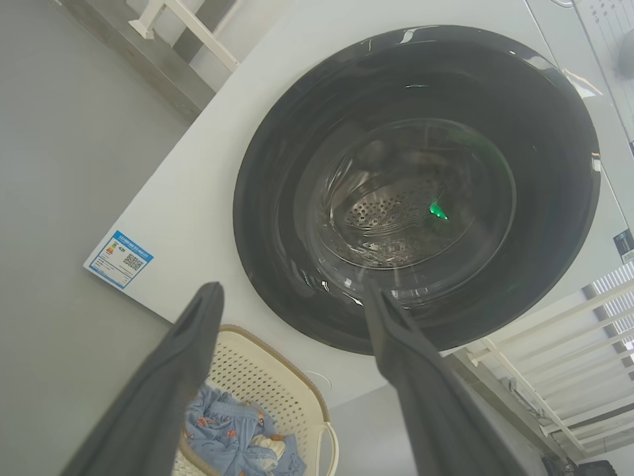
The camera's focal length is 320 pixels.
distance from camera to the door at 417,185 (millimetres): 497
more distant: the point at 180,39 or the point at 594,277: point at 180,39
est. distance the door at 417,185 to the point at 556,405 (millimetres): 2510
